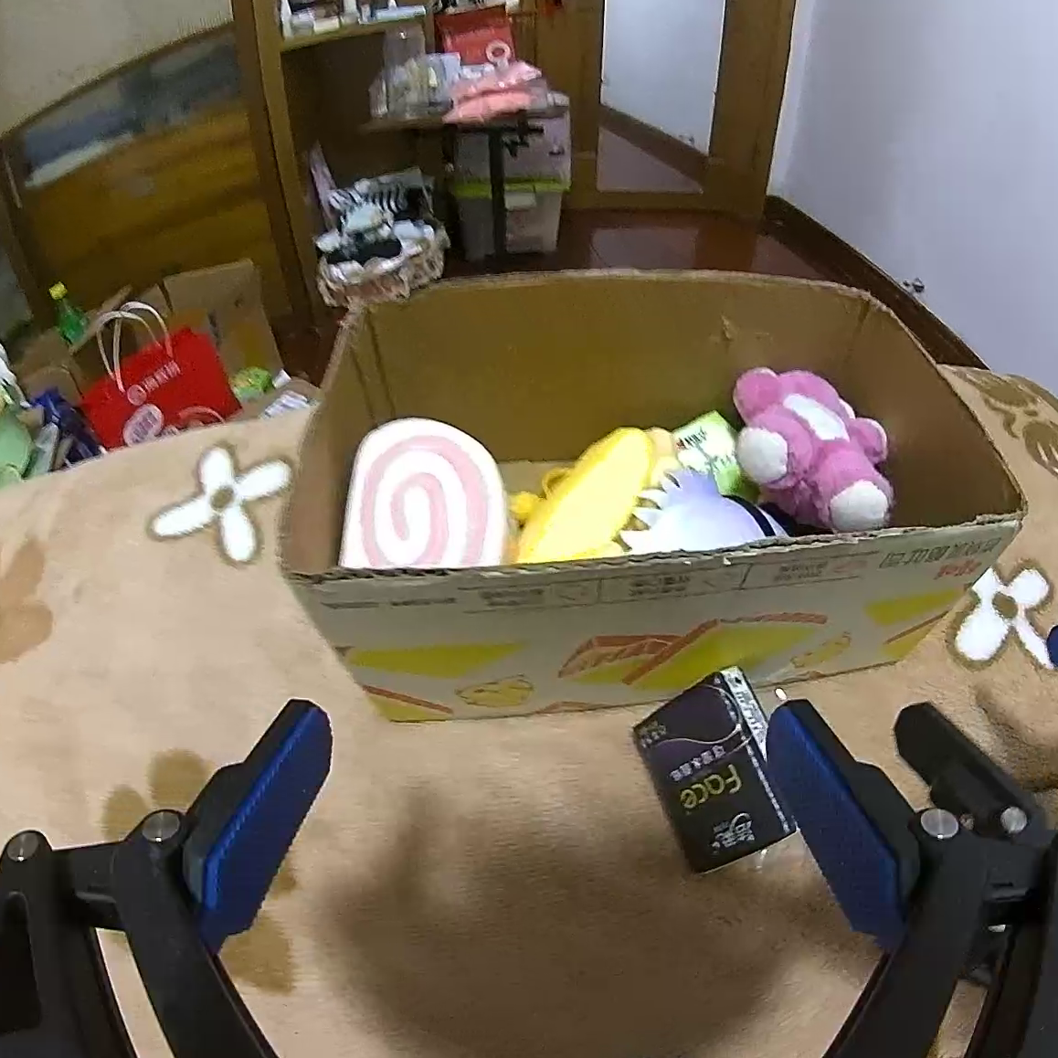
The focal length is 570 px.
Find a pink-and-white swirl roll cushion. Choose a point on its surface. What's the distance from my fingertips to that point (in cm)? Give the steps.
Where the fingertips would meet: at (548, 696), depth ≈ 13.1 cm
Pink-and-white swirl roll cushion: at (421, 502), depth ≈ 17.8 cm
Ahead = object depth - fingertip depth = 17.8 - 13.1 = 4.7 cm
Right of the fingertips ≈ -4.1 cm
Down from the fingertips ≈ -5.0 cm
Total distance = sqrt(ahead^2 + right^2 + down^2) = sqrt(4.7^2 + (-4.1)^2 + (-5.0)^2) = 8.0 cm
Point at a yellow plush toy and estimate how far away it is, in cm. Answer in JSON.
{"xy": [595, 502], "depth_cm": 19.4}
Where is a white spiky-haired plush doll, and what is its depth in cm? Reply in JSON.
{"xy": [704, 520], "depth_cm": 19.5}
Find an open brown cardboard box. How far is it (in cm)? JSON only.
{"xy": [650, 602], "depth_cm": 15.2}
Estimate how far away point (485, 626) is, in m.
0.155
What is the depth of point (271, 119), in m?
0.738
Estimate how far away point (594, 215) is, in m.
1.639
